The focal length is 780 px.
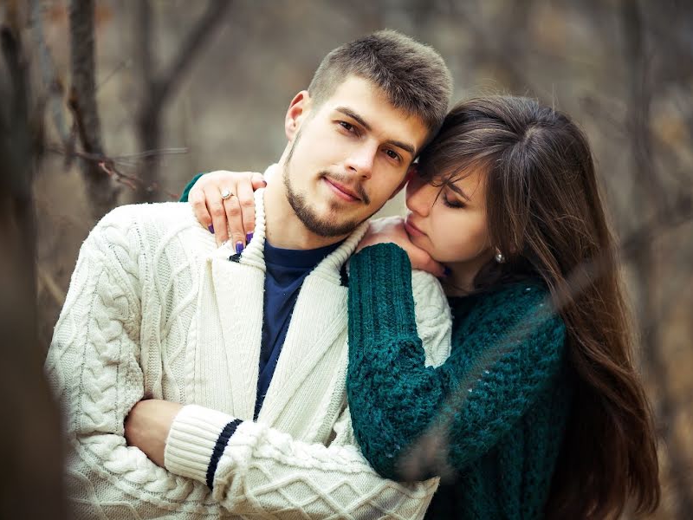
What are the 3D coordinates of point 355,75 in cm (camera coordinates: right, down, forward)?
(3, -58, 245)

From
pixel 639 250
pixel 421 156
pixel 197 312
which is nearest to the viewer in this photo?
pixel 197 312

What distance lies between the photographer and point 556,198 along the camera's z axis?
2.57m

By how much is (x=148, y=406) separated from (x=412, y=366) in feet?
2.47

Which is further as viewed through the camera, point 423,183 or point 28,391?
point 423,183

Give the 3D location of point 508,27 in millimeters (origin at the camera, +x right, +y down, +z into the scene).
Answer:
(1273, -1834, 6139)

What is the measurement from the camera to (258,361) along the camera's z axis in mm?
2286

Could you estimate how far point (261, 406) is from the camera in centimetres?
228

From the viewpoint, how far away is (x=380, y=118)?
94.4 inches

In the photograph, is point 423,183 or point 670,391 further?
point 670,391

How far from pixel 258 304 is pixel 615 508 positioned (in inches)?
57.1

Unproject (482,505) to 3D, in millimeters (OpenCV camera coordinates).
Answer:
(432, 783, 2481)

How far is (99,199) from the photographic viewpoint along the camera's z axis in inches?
113

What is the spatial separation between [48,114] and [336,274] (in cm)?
211

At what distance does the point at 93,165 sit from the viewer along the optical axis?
280 cm

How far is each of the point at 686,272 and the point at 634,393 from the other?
222 cm

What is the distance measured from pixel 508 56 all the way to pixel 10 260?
16.4 feet

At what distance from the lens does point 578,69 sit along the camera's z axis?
9.01m

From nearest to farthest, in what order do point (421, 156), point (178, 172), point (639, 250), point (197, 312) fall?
point (197, 312)
point (421, 156)
point (639, 250)
point (178, 172)

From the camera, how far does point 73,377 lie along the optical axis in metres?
2.04

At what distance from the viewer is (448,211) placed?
8.27 feet

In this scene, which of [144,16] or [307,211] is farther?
[144,16]

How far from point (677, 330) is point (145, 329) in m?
5.73
